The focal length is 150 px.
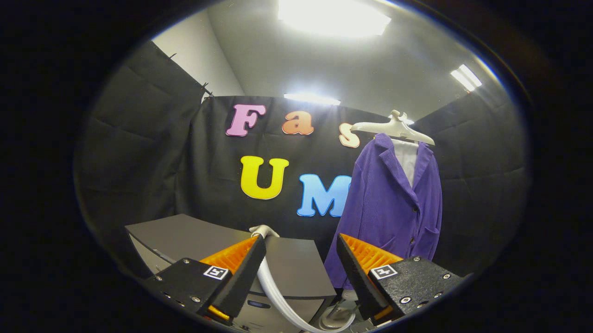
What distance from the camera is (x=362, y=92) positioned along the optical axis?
2.035 meters

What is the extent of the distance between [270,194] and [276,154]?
0.298 meters

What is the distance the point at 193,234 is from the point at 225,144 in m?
0.757

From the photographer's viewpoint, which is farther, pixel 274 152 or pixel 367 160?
pixel 274 152

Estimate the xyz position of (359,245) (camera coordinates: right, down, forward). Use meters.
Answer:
(0.051, 0.072, 0.109)

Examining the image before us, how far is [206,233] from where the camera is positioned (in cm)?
34.0

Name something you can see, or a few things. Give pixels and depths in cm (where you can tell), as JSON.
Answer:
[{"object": "purple corduroy jacket", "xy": [394, 203], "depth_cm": 37.1}, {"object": "white shirt", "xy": [407, 157], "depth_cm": 40.8}, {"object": "pale plastic hanger", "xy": [394, 129]}]

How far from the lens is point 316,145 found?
3.282 feet

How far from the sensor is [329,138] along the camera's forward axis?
1009 mm

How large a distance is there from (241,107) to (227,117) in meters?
0.137

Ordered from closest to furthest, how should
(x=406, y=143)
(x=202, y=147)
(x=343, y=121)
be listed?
(x=406, y=143)
(x=202, y=147)
(x=343, y=121)

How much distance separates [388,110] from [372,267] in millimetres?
3219

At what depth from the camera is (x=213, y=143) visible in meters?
0.885

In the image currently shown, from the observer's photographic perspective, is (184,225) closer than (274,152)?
Yes

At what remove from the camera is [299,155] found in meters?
0.990

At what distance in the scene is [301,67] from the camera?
64.12 inches

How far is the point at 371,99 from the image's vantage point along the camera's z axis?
7.093ft

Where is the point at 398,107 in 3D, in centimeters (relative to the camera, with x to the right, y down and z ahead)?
(187.1, -142.4, 221.7)
